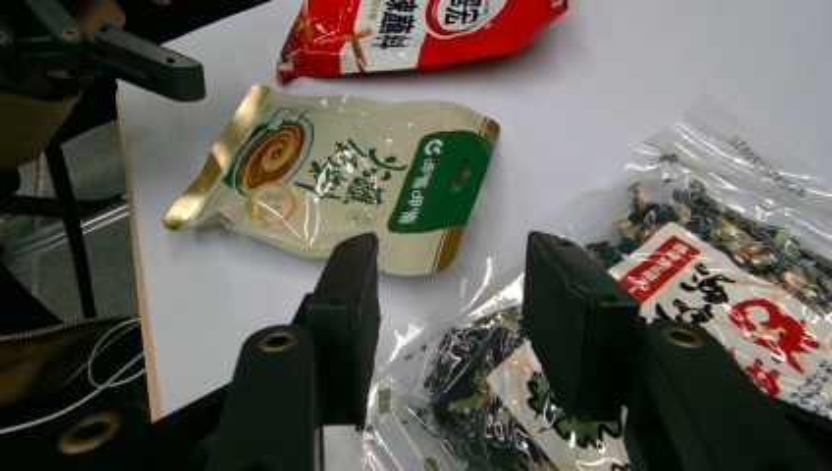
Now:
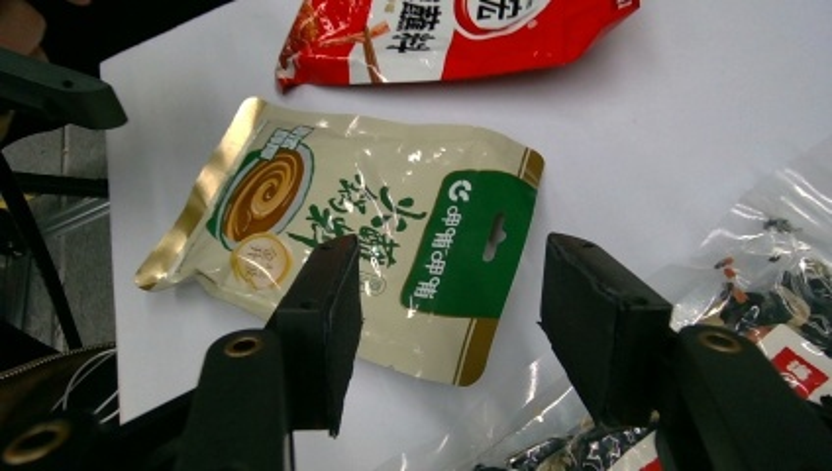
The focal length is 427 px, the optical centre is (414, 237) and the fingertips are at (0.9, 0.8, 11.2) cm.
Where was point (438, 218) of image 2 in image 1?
[417, 168]
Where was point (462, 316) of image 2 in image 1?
[436, 229]
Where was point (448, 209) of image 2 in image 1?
[424, 160]
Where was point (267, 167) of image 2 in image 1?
[274, 135]
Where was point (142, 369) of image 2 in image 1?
[167, 294]
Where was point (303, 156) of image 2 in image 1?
[304, 126]
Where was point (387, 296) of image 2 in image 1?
[377, 225]
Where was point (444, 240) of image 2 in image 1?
[422, 182]
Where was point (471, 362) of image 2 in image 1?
[445, 254]
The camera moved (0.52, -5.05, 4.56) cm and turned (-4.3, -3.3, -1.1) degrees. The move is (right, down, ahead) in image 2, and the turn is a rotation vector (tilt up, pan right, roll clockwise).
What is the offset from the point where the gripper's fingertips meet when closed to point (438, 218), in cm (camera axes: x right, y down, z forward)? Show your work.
Match in image 1: (417, 168)
Lens distortion: small
Without the rotation = (417, 168) rotated by (4.3, 3.3, 1.1) degrees = (444, 135)
Parallax in y = 135 - 218 = -83 px
Pixels from centre = 135 - 237 = -102 px
Depth = (focal length * move down - pixels from centre * move ahead) / parallax = (427 * (-5.05) - (-102) * 4.56) / (-83) = (-2156.35 - (-465.12)) / (-83) = -1691.23 / (-83) = 20.4 cm
Right of the camera = (x - centre x) * depth / focal length = (438 - 414) * 20.4 / 427 = 1.1 cm
Down from the camera = (y - centre y) * depth / focal length = (218 - 237) * 20.4 / 427 = -0.9 cm
Offset = (right, down, depth) - fingertips = (1.1, -0.9, 20.4) - (0.9, 0.8, 11.2) = (0.2, -1.7, 9.2) cm
Would closing now pinch that exact spot? no
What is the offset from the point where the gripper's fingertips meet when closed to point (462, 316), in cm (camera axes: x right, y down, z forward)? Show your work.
Match in image 1: (436, 229)
Lens distortion: small
Without the rotation = (436, 229) rotated by (4.3, 3.3, 1.1) degrees = (461, 197)
Parallax in y = 197 - 316 = -119 px
Pixels from centre = 197 - 237 = -40 px
Depth = (focal length * move down - pixels from centre * move ahead) / parallax = (427 * (-5.05) - (-40) * 4.56) / (-119) = (-2156.35 - (-182.4)) / (-119) = -1973.95 / (-119) = 16.6 cm
Right of the camera = (x - centre x) * depth / focal length = (462 - 414) * 16.6 / 427 = 1.9 cm
Down from the camera = (y - centre y) * depth / focal length = (316 - 237) * 16.6 / 427 = 3.1 cm
Offset = (right, down, depth) - fingertips = (1.9, 3.1, 16.6) - (0.9, 0.8, 11.2) = (1.0, 2.3, 5.4) cm
Would closing now pinch that exact spot? no
